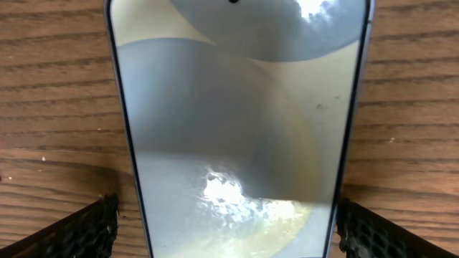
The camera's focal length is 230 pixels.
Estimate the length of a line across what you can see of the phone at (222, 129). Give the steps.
Real size ~ 7.9 cm
Edges: (125, 129), (350, 129)
Size in the image = 350 - 125 = 225 px
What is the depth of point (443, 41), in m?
0.07
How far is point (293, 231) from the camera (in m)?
0.09
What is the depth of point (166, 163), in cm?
8.5
